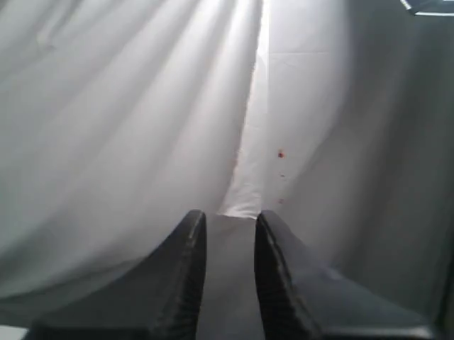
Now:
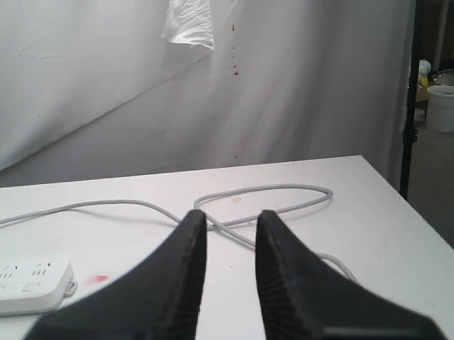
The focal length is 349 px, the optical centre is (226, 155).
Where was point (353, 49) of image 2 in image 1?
[395, 238]
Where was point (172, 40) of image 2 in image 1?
[226, 213]
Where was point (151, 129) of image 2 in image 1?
hidden
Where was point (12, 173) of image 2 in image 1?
[53, 292]
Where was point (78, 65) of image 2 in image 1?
[137, 212]
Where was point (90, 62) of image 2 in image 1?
[148, 211]
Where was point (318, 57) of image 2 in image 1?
[359, 240]
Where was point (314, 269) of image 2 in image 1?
on the gripper
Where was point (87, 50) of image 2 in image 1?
[148, 201]
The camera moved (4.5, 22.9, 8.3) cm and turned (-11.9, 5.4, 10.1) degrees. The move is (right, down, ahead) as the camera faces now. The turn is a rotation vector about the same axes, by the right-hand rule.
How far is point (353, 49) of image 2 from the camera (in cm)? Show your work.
Match in image 1: (395, 238)
Lens distortion: small
Without the rotation = (395, 238) rotated by (11.9, -5.4, -10.1) degrees = (358, 136)
Shift in y = 136 − 49 = 87 px
Pixels from centre = 136 − 155 = -19 px
Depth = (focal length × move down − pixels from centre × move ahead) / shift = (349 × 22.9 − (-19) × 8.3) / 87 = (7992.1 − (-157.7)) / 87 = 8149.8 / 87 = 93.7 cm
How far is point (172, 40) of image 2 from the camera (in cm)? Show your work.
Match in image 1: (226, 213)
Lens distortion: small
Without the rotation = (226, 213) rotated by (11.9, -5.4, -10.1) degrees = (197, 142)
Shift in y = 142 − 40 = 102 px
Pixels from centre = 142 − 155 = -13 px
Depth = (focal length × move down − pixels from centre × move ahead) / shift = (349 × 22.9 − (-13) × 8.3) / 102 = (7992.1 − (-107.9)) / 102 = 8100 / 102 = 79.4 cm
